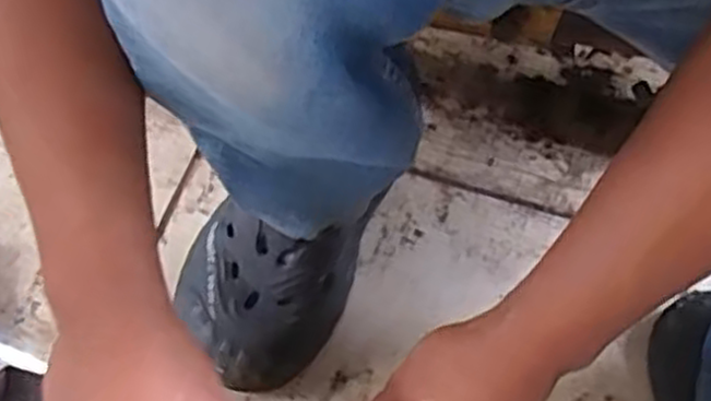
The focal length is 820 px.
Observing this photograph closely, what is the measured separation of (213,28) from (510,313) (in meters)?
0.202

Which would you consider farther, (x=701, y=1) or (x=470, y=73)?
(x=470, y=73)

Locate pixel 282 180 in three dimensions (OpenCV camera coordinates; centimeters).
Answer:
(-4.3, -1.2, 47.5)

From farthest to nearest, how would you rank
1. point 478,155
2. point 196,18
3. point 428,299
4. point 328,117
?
point 478,155
point 428,299
point 328,117
point 196,18

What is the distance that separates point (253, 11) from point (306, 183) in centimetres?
22.4

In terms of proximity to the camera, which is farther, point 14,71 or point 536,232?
point 536,232

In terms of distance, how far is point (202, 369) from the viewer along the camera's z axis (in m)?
0.365

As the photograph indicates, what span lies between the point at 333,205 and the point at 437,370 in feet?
0.424

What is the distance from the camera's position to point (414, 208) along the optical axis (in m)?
0.667

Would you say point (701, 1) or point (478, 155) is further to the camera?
point (478, 155)

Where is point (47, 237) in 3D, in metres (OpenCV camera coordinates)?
(-0.141, 0.017, 0.367)

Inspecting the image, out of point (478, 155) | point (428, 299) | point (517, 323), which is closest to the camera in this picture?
point (517, 323)

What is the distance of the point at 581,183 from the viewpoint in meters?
0.690

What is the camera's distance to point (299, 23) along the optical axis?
0.274 metres

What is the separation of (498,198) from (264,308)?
23.1cm

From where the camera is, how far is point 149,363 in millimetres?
352

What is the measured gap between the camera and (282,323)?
21.89 inches

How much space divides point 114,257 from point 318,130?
109 millimetres

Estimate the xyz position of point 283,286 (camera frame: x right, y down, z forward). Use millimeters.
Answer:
(-50, 59, 555)

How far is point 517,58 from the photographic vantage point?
75.2cm

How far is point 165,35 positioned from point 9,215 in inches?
16.48

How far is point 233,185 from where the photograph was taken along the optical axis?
48.1 centimetres

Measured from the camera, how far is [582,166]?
0.698 meters
